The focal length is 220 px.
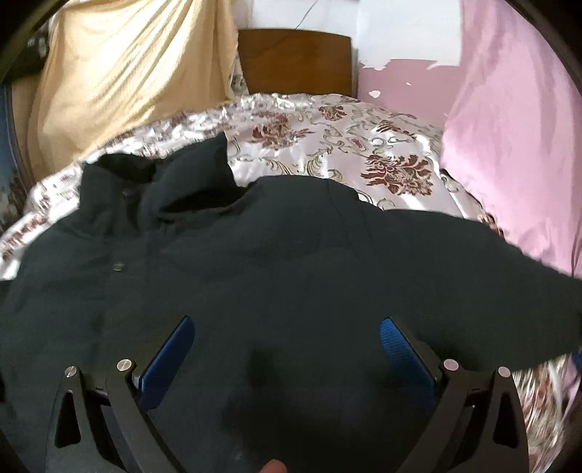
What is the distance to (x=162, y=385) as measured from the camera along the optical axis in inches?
2.70

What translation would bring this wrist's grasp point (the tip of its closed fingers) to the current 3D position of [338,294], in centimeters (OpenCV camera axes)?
(3.8, -0.3, 3.4)

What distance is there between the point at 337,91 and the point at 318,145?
3.578 ft

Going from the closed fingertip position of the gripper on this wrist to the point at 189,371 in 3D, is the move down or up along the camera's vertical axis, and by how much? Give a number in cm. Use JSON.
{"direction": "down", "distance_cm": 4.3}

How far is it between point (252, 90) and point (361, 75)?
2.377ft

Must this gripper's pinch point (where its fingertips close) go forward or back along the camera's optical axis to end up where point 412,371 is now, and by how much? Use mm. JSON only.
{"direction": "back", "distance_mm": 58}

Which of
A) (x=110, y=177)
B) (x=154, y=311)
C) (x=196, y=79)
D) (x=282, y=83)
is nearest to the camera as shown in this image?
(x=154, y=311)

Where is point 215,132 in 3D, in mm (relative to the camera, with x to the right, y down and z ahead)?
(-209, -350, 558)

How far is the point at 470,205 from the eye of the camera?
0.28 m

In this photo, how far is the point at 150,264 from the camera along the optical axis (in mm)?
186

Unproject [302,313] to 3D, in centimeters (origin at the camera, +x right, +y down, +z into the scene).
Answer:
(1.1, 4.3, 15.5)

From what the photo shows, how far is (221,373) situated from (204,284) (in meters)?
0.07

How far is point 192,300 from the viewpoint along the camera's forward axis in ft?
0.52

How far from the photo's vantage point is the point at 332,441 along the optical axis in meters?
0.09

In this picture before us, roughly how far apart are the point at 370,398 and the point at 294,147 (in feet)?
1.46

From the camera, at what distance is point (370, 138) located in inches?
21.40

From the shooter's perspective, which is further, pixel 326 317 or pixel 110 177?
pixel 110 177

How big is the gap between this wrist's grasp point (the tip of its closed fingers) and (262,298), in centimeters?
3.7

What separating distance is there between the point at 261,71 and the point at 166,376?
1424 millimetres

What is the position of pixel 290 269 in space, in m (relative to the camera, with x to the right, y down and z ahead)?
(0.003, 0.014, 0.181)

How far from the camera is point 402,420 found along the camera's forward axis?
0.10 m

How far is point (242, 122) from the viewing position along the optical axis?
660 mm

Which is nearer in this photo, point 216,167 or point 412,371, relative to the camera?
point 412,371

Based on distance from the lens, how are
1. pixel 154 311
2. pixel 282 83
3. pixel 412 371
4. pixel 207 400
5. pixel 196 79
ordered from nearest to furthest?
pixel 412 371 < pixel 207 400 < pixel 154 311 < pixel 196 79 < pixel 282 83

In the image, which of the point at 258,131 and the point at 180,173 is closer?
the point at 180,173

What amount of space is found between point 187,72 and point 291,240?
1.08m

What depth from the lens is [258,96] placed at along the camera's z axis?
35.81 inches
